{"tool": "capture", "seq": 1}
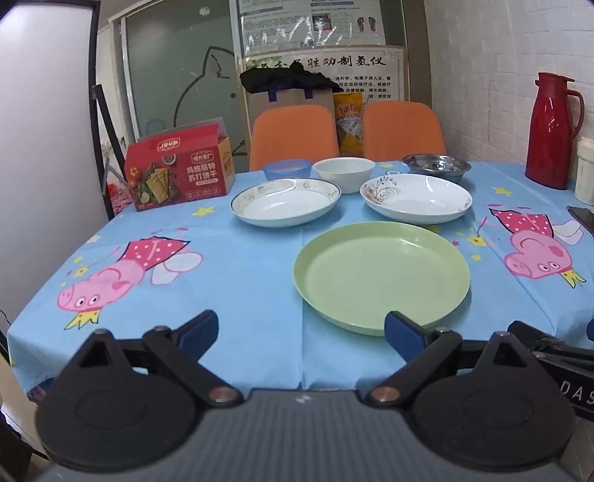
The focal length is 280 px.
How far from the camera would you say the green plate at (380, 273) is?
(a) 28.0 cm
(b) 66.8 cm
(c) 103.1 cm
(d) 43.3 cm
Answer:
(a)
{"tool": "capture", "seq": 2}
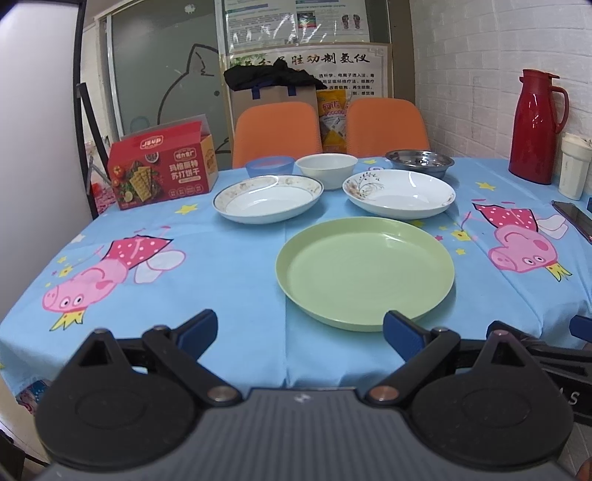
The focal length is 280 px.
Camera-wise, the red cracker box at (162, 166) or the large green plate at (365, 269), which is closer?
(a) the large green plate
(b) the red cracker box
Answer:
(a)
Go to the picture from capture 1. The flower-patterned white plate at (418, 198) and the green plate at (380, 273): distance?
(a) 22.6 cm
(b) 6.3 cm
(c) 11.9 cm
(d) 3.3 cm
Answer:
(a)
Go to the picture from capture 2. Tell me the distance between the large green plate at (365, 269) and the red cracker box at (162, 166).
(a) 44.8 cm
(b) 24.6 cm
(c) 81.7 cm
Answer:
(a)
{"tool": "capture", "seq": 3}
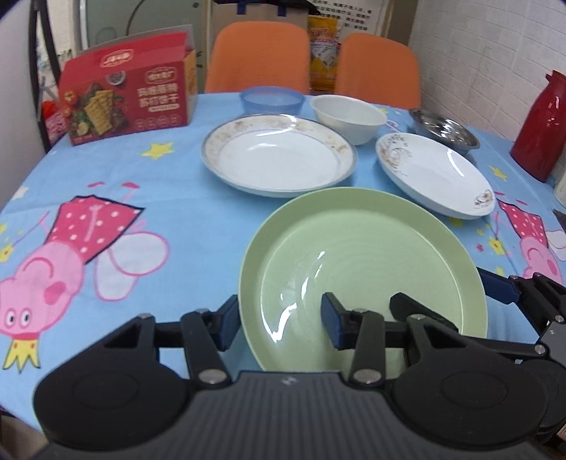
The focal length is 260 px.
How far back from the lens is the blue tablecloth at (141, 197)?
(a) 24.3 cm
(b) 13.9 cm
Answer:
(a)
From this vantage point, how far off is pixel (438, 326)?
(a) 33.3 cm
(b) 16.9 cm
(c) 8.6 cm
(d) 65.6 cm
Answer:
(c)
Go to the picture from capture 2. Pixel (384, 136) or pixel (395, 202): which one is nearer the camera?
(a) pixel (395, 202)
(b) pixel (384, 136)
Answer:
(a)
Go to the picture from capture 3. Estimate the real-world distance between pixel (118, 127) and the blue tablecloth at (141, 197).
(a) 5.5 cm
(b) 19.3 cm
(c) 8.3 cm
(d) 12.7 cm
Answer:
(b)
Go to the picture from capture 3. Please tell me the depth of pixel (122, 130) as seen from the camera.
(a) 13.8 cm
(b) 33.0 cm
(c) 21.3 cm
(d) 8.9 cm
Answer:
(b)
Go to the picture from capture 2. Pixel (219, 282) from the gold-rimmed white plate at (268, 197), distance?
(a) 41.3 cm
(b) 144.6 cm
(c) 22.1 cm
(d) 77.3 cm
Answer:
(c)
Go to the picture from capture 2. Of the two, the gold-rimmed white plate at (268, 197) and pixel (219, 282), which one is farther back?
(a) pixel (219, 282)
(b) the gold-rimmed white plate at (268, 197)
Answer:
(b)
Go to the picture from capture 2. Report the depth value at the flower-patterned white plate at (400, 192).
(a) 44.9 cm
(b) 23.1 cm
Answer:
(a)
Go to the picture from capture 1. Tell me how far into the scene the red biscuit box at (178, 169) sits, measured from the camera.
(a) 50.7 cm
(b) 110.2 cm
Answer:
(a)
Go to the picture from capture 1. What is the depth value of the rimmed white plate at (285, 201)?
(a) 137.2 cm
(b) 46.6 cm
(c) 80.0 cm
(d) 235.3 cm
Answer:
(b)
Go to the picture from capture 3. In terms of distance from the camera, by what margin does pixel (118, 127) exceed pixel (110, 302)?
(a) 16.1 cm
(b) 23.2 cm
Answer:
(a)
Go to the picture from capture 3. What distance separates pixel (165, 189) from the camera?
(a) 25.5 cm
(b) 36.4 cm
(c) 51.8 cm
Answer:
(a)
